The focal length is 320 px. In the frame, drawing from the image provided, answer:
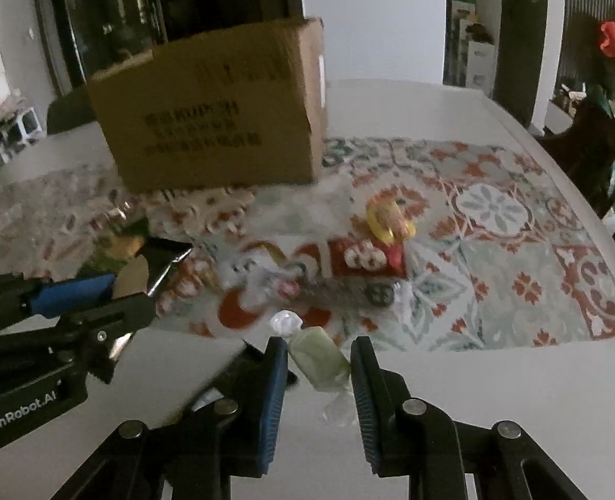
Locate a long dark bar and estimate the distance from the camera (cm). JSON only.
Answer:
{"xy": [340, 289], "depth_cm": 19.4}

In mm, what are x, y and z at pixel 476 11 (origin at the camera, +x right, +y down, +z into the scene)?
(1904, -2779, 2547)

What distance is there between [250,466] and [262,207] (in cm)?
24.3

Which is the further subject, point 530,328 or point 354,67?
point 354,67

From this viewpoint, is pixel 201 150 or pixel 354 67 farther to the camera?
pixel 354 67

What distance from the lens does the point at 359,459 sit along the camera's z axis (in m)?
0.13

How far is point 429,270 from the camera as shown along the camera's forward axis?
0.707 feet

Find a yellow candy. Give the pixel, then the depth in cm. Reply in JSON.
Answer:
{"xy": [387, 219], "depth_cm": 23.4}

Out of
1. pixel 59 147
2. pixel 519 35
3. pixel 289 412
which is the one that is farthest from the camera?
pixel 519 35

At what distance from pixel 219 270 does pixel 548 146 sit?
602 mm

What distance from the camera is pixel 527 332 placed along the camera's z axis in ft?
0.55

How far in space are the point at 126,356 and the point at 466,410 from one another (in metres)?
0.21

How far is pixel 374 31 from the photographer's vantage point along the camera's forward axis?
1087 millimetres

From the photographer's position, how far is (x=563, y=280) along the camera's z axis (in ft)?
0.63

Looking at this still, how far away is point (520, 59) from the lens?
2029 mm

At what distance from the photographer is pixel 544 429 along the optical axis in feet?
0.40

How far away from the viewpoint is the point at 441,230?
0.24 metres

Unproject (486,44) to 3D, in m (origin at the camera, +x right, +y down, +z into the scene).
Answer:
(1.797, -2.127, 2.403)

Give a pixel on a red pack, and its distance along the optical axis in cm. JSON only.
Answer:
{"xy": [364, 258], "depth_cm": 20.6}

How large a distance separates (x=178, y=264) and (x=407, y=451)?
0.489 ft

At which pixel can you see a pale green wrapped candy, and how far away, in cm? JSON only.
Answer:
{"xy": [318, 358], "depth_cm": 11.5}
